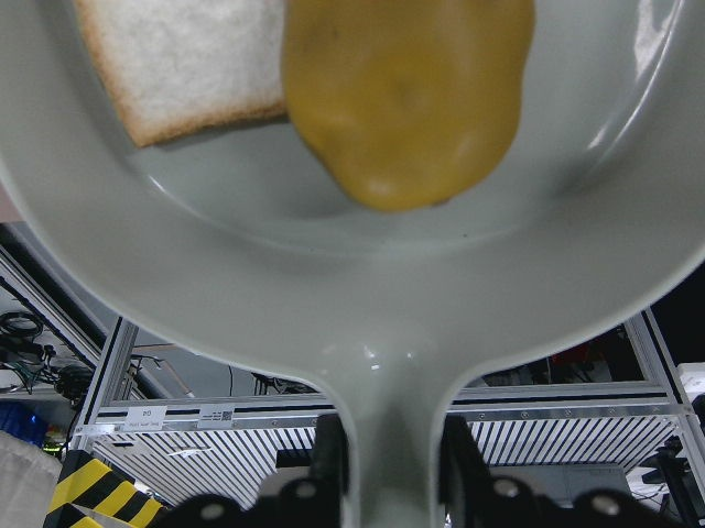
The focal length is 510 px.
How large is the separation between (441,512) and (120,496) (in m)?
1.203

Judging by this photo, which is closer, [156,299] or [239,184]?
[156,299]

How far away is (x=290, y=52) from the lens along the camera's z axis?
132mm

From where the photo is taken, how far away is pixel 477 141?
132 millimetres

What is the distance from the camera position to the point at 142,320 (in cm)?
13.5

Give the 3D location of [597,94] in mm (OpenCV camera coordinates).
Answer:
(78, -55, 165)

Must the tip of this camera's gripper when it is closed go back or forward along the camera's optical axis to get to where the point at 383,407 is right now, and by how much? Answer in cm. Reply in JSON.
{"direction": "back", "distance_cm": 1.8}

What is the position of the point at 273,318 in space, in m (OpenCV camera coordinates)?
(-0.025, 0.017, 0.156)

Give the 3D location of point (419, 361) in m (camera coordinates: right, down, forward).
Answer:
(0.019, 0.028, 0.149)

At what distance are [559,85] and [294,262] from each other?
104 mm

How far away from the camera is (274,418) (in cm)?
98.1

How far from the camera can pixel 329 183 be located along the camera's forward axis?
7.09 inches

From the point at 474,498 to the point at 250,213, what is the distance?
11.5 centimetres

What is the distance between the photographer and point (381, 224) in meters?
0.184

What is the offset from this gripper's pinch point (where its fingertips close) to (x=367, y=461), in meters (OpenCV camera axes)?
(-0.008, -0.006, -0.026)

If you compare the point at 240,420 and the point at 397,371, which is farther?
the point at 240,420

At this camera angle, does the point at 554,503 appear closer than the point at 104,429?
Yes

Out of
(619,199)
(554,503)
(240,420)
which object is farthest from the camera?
(240,420)

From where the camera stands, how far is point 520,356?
139 mm

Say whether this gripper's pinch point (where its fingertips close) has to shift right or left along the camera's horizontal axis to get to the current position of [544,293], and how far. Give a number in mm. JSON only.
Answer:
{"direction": "right", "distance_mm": 45}

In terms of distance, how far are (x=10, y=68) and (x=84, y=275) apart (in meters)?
0.059

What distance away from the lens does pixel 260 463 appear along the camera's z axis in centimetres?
113.4

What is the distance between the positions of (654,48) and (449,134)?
8.1cm

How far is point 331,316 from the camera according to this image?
6.32 inches

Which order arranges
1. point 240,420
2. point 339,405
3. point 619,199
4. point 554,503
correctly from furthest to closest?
point 240,420 → point 619,199 → point 339,405 → point 554,503

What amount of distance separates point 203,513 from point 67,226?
84 mm

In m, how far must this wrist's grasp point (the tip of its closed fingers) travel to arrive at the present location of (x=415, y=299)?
0.047
